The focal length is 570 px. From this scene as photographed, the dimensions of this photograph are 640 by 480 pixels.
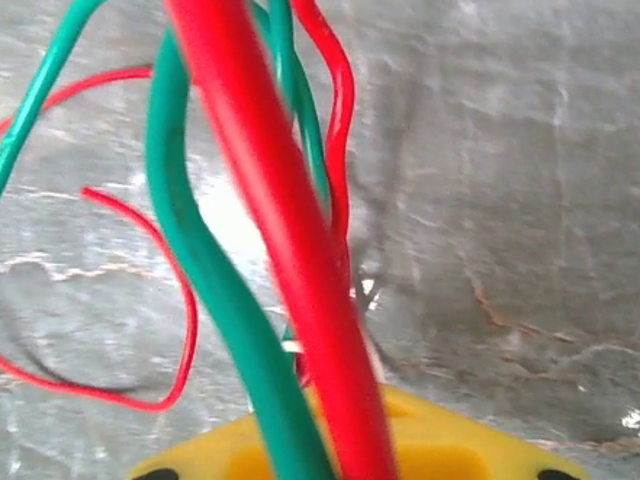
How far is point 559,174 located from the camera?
9.2cm

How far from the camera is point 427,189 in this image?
10.1 cm

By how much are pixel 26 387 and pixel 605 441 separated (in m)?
0.138

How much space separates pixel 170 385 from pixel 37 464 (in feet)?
0.180

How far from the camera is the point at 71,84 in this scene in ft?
0.407

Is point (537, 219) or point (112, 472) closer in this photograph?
point (537, 219)

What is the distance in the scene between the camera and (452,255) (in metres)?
0.103

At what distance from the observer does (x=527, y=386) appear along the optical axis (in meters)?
0.104

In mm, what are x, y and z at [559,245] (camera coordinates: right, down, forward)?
(41, 1, 95)

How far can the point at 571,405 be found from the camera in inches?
4.01

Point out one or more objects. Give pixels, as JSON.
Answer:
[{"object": "red cable", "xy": [235, 113]}, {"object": "green cable", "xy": [177, 216]}]

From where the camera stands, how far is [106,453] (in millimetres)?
150

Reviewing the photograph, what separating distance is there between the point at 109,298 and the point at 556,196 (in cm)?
10.0

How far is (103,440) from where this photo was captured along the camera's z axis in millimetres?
149

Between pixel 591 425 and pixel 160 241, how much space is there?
93mm

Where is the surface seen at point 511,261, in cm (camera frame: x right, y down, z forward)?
(3.4, 0.4, 9.9)

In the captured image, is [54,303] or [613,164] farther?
[54,303]

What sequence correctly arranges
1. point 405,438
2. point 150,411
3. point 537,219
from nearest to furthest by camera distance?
point 405,438 < point 537,219 < point 150,411
